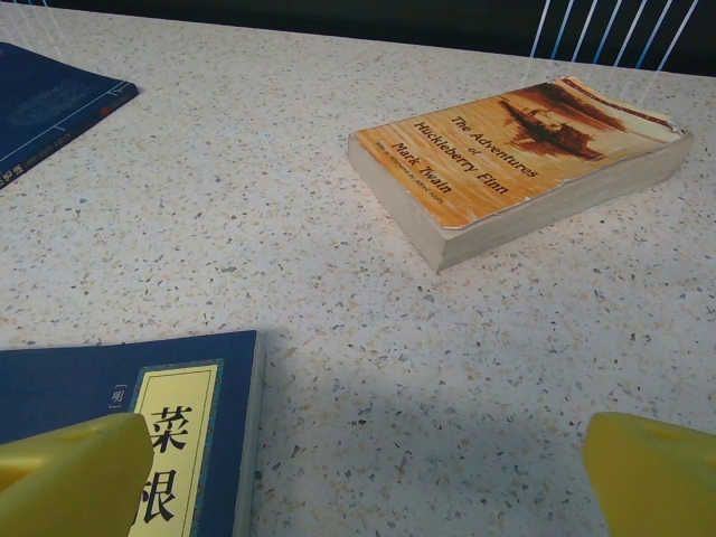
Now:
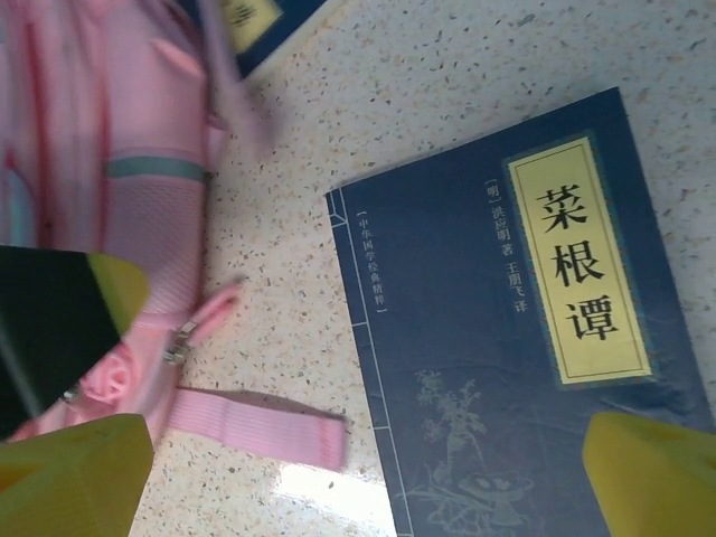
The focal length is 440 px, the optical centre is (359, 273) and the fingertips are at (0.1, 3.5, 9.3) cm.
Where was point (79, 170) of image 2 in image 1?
out of view
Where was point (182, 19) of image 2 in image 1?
out of view
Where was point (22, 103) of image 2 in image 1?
out of view
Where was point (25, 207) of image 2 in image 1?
out of view
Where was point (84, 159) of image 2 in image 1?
out of view
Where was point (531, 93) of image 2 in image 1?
[207, 324]
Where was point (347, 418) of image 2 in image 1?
out of view
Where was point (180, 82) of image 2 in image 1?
out of view
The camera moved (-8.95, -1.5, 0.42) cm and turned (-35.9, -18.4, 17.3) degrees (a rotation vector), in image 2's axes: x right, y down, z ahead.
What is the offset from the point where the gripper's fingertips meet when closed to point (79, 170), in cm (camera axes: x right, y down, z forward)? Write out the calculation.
Match in image 1: out of view, so can't triangulate
Depth ~ 23.7 cm
Right of the camera ~ -15.3 cm
Down from the camera ~ -5.6 cm
From the fingertips = (right, down, depth) - fingertips = (-15.3, -5.6, 23.7) - (0.1, 3.5, 9.3) = (-15.4, -9.1, 14.4) cm
Between the fingers? no
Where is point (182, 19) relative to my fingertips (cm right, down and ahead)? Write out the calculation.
Match in image 1: out of view, so can't triangulate
Depth ~ 23.9 cm
Right of the camera ~ -9.7 cm
Down from the camera ~ -14.0 cm
From the fingertips = (right, down, depth) - fingertips = (-9.7, -14.0, 23.9) - (0.1, 3.5, 9.3) = (-9.8, -17.5, 14.6) cm
Between the fingers? no
